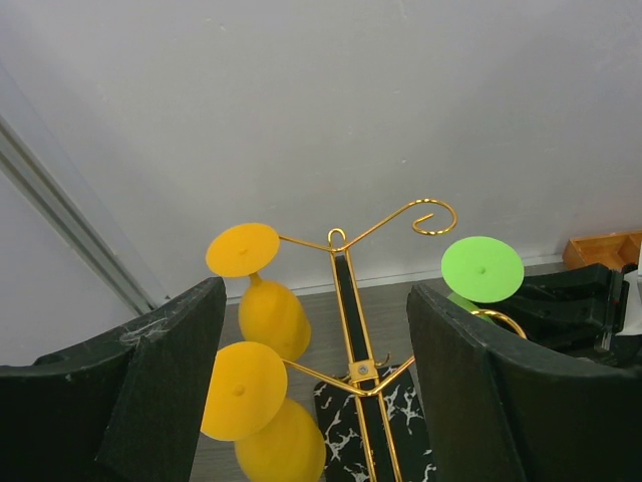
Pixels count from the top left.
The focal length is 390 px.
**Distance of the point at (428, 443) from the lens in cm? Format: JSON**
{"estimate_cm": 49.1}

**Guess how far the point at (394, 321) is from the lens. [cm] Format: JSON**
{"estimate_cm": 63.3}

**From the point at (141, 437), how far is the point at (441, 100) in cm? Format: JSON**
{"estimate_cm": 48.6}

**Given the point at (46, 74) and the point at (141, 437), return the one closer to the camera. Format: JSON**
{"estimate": "point at (141, 437)"}

